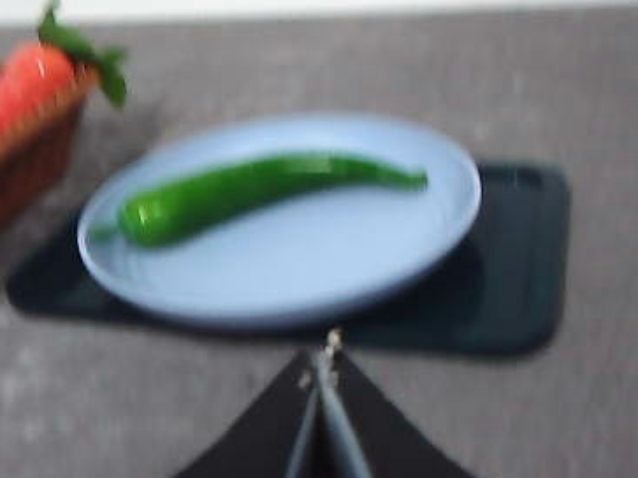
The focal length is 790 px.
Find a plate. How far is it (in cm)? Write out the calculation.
Position in the image: (319, 255)
Endpoints: (77, 238), (477, 207)
Apparent span = √((477 - 77)² + (238 - 207)²) = 401 px
Physical span ≈ 19.3 cm
Depth = focal length × physical span / apparent span = 790 × 19.3 / 401 = 38.0 cm
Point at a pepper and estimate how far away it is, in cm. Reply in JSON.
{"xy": [162, 215], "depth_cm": 40.0}
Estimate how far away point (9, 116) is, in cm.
46.4
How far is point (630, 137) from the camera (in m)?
0.473
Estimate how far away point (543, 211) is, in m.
0.405
